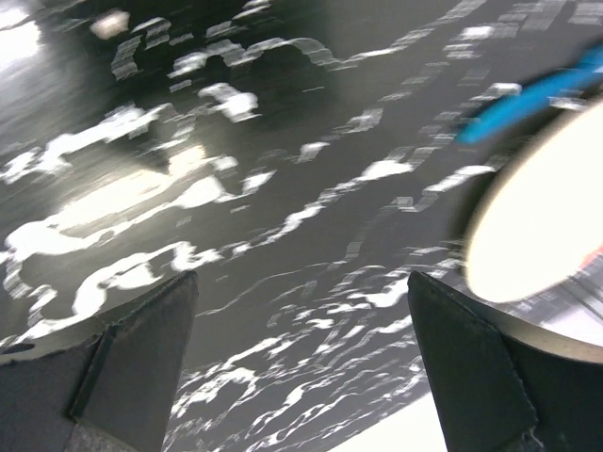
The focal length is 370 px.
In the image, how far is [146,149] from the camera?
0.531 feet

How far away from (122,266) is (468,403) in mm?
172

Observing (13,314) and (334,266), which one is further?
(334,266)

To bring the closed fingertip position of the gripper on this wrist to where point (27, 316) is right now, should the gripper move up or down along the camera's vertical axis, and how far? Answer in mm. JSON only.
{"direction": "down", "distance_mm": 26}

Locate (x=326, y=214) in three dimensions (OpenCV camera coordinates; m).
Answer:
(0.013, -0.010, 0.228)

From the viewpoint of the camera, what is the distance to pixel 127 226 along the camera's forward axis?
0.18 m

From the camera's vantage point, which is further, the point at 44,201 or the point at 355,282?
the point at 355,282

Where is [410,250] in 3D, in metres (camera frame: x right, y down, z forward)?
(0.081, 0.015, 0.284)

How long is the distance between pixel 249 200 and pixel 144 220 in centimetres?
5.3

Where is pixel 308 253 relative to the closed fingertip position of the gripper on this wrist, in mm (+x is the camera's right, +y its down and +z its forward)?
(4, -4, 94)

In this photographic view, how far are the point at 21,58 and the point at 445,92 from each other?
196 mm

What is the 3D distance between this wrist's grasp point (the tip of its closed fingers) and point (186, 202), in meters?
0.08

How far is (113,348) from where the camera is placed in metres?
0.08

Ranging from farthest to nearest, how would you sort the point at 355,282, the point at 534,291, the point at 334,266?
the point at 534,291
the point at 355,282
the point at 334,266

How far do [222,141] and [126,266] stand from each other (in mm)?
86

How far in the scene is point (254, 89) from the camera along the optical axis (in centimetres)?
16.6

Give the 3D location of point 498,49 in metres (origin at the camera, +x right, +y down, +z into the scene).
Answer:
(0.108, -0.101, 0.204)

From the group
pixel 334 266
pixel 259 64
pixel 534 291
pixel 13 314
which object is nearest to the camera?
pixel 259 64

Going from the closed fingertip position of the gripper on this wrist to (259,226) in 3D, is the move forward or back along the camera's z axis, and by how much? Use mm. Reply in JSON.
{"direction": "forward", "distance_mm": 63}

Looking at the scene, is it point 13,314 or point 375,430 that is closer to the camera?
point 13,314

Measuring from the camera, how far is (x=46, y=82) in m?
0.13

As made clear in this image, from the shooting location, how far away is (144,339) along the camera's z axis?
10.0 centimetres

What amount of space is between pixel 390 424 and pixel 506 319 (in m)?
0.48

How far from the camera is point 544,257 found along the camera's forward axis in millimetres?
361

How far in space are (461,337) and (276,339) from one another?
0.20m

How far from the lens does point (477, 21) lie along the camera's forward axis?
188 millimetres

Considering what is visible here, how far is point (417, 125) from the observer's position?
0.702 feet
